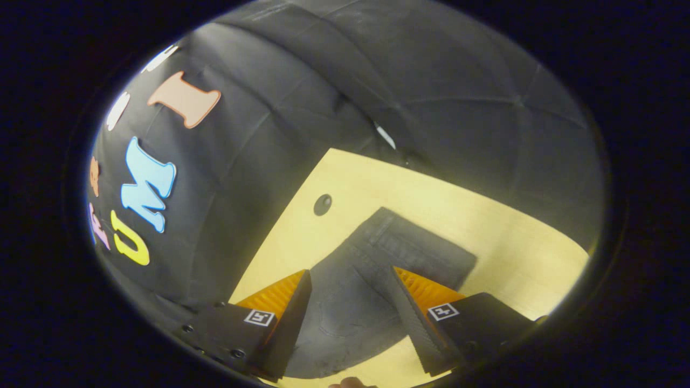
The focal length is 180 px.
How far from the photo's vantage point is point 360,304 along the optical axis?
185mm

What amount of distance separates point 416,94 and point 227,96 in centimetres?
52.4

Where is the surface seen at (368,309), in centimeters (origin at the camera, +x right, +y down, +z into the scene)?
(2.9, 15.8, 17.5)

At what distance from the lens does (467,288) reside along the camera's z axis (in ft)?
0.41

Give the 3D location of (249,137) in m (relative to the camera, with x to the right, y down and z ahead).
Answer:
(-0.292, -0.212, 0.432)

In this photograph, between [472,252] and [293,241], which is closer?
[472,252]

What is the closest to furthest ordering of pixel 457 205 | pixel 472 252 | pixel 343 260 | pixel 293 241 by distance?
pixel 472 252 < pixel 457 205 < pixel 343 260 < pixel 293 241

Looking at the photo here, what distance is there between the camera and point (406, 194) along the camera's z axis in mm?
245

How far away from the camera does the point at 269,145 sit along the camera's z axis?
1.570 ft

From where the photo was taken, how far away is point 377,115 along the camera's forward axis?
0.49 meters

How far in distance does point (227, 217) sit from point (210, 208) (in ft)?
0.23

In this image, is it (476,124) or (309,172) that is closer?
(476,124)

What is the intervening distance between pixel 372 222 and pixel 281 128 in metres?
0.44

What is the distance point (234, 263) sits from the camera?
53.4 cm

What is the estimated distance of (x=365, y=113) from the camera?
560 mm

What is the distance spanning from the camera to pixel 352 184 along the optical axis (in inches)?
13.13

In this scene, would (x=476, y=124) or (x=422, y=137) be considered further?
(x=422, y=137)

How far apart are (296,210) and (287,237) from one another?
0.08 meters

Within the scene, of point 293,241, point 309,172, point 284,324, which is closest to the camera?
point 284,324

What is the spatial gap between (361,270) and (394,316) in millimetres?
88

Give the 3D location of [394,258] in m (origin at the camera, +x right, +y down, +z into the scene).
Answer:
(0.062, 0.086, 0.202)

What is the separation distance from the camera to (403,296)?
0.09 metres

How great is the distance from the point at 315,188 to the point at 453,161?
44.0 cm
